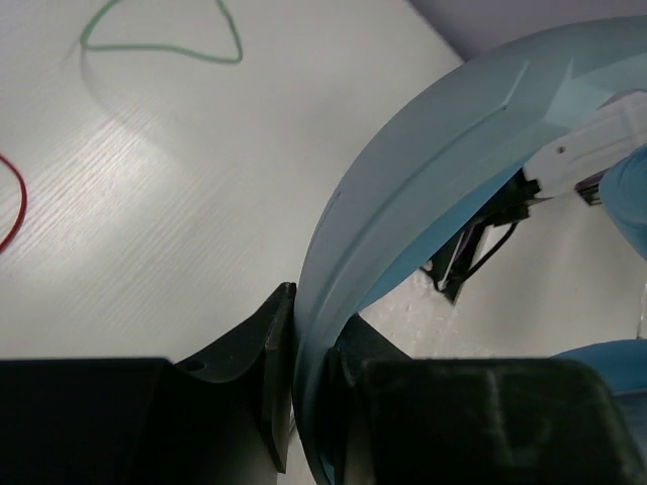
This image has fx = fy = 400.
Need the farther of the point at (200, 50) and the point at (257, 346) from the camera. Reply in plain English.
the point at (200, 50)
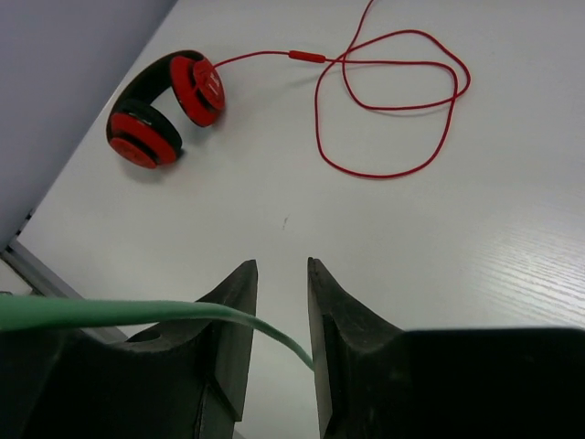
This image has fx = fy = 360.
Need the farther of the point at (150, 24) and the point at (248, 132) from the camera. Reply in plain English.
the point at (150, 24)
